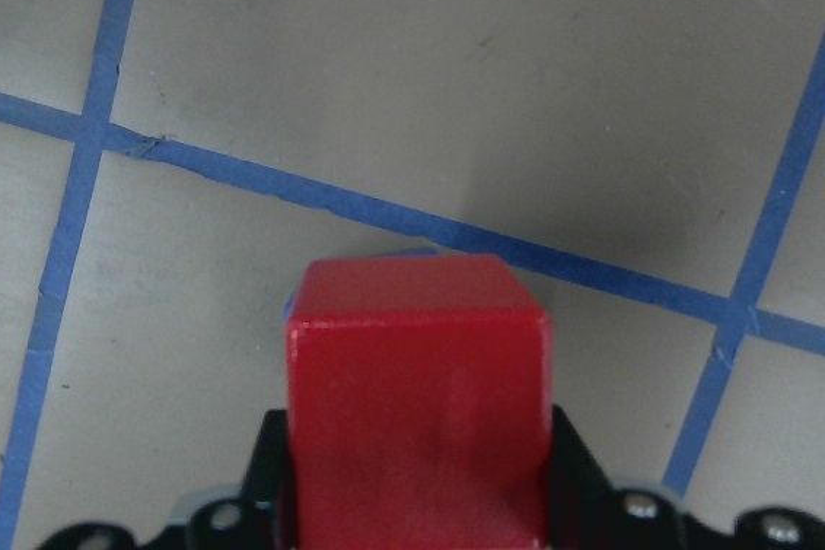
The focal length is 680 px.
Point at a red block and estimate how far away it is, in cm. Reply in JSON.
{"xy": [421, 415], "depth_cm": 12.7}
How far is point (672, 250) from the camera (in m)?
0.238
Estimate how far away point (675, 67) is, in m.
0.230
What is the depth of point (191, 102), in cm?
23.6
